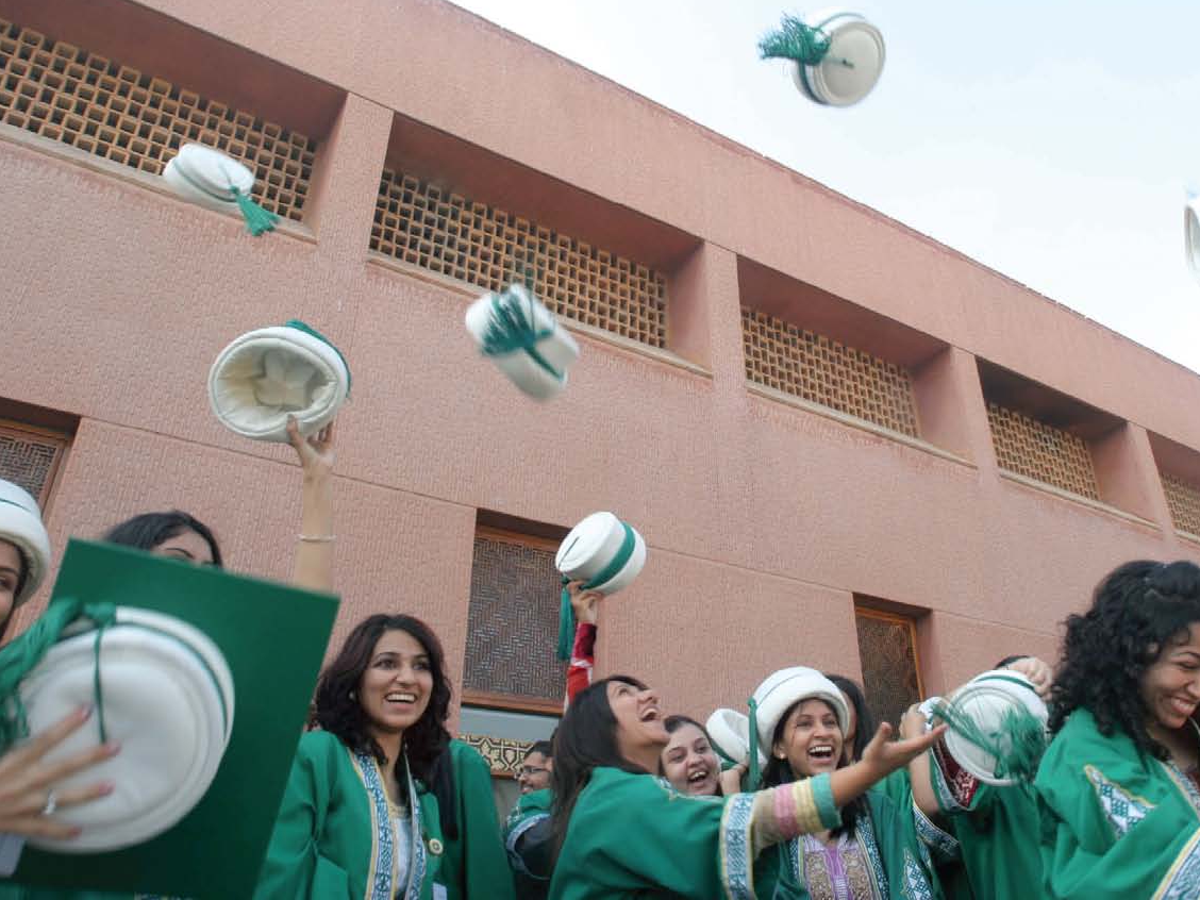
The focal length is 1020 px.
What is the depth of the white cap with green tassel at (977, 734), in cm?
237.9
